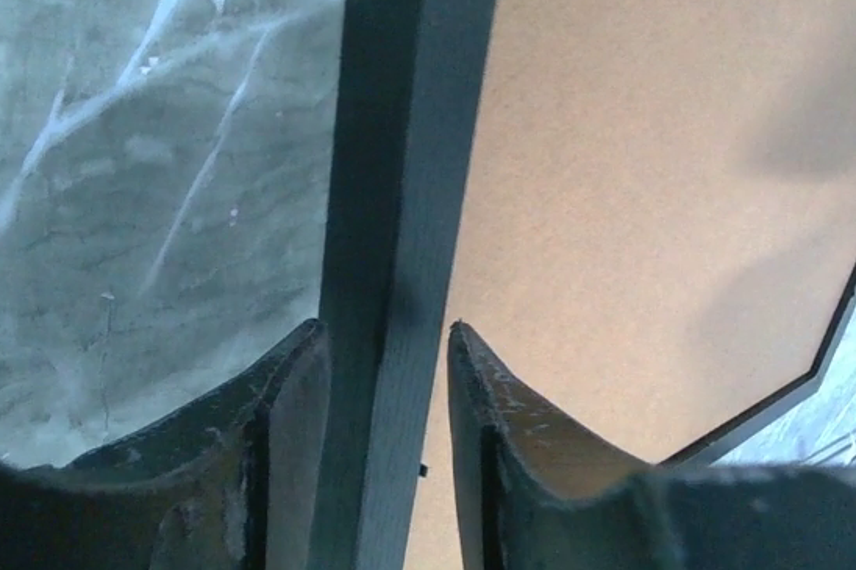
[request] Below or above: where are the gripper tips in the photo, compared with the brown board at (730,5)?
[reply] below
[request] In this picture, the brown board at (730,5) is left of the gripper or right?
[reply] right
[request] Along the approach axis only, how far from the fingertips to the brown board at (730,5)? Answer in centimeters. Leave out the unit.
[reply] 12.5
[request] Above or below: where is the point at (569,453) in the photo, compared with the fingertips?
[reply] below
